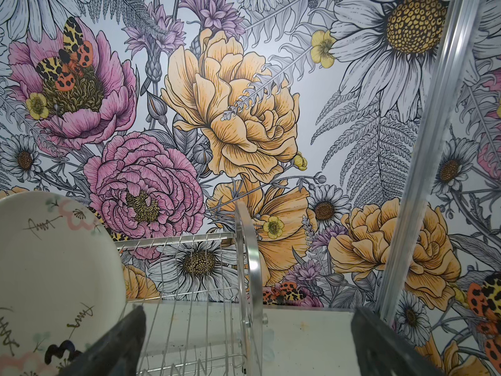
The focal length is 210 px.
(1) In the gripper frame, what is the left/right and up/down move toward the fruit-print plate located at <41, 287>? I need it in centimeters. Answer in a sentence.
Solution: To line the gripper up with the fruit-print plate located at <41, 287> in its own frame, it should move 21.0 cm to the left and 8.4 cm down.
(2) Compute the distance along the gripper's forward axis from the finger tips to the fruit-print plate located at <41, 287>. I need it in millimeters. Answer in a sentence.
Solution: Along the gripper's pointing direction, the fruit-print plate located at <41, 287> lies ahead of the fingertips by 95 mm.
